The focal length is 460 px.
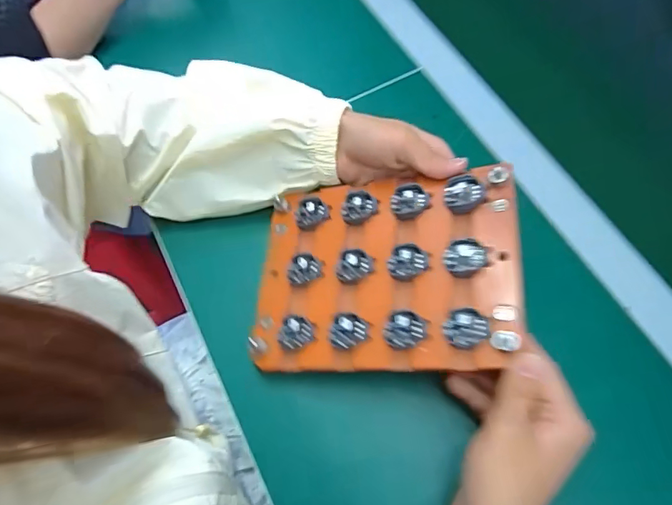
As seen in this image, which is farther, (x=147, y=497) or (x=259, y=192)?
(x=259, y=192)

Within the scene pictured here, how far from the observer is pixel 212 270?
15.28 inches

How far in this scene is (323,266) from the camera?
34.9cm

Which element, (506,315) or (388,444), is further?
(388,444)

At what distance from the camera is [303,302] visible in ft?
1.11

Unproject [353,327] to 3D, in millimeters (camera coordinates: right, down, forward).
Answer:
(13, 53, 313)

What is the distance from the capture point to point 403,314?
30.3cm

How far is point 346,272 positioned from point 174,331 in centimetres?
26.4

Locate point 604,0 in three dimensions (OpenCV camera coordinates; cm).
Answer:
(37.3, -34.7, 65.0)

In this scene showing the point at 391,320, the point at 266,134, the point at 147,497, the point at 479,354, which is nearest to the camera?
the point at 147,497

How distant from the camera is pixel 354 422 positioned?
323 mm

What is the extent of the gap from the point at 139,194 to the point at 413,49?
1.047ft

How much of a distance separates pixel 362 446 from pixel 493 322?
0.419 ft

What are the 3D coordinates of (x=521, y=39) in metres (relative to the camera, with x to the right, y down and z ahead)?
(0.300, -0.341, 0.759)

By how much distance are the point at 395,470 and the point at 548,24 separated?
2.329 feet

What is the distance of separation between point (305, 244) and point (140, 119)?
0.510ft

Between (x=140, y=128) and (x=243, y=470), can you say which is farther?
(x=243, y=470)

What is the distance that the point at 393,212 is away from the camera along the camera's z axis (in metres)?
0.35

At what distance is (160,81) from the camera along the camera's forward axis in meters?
0.38

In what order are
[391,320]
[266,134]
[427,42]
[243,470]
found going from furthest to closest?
[427,42], [243,470], [266,134], [391,320]

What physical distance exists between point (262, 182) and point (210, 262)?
0.08m

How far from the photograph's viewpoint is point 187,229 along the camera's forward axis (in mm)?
403

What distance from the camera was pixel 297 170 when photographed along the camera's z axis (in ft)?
1.26
